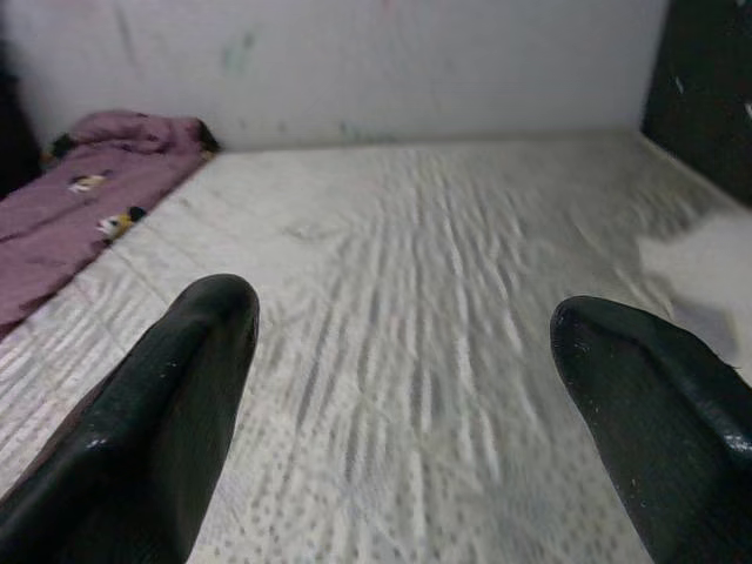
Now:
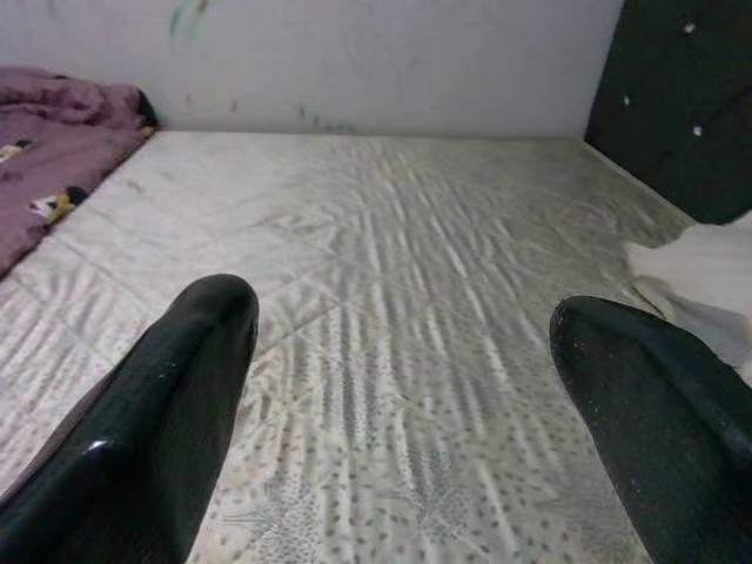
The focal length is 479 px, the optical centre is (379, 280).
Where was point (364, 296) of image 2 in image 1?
[354, 297]
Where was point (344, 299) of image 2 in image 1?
[335, 299]
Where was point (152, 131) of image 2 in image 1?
[211, 154]
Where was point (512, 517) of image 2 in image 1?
[431, 508]
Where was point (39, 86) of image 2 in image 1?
[122, 124]
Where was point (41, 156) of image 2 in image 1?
[116, 183]
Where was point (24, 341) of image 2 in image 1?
[68, 334]
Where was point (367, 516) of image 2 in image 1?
[293, 494]
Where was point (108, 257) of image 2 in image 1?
[148, 265]
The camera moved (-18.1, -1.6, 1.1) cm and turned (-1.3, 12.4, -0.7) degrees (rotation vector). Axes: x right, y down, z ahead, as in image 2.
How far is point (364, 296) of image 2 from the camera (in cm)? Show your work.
In image 1: (354, 297)
Lens distortion: small
With the camera's turn undone = (354, 297) rotated by (1.3, -12.4, 0.7) degrees = (247, 286)
Disparity in x = 247 - 364 = -117 px
Pixels from centre = 247 - 379 = -132 px
Depth = (focal length * move right - pixels from centre * move ahead) / disparity = (479 * (-18.1) - (-132) * 1.1) / (-117) = (-8669.9 - (-145.2)) / (-117) = -8524.7 / (-117) = 72.9 cm
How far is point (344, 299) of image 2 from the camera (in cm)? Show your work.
In image 1: (335, 299)
Lens distortion: small
With the camera's turn undone = (335, 299) rotated by (1.3, -12.4, 0.7) degrees = (226, 287)
Disparity in x = 226 - 344 = -118 px
Pixels from centre = 226 - 379 = -153 px
Depth = (focal length * move right - pixels from centre * move ahead) / disparity = (479 * (-18.1) - (-153) * 1.1) / (-118) = (-8669.9 - (-168.3)) / (-118) = -8501.6 / (-118) = 72.0 cm
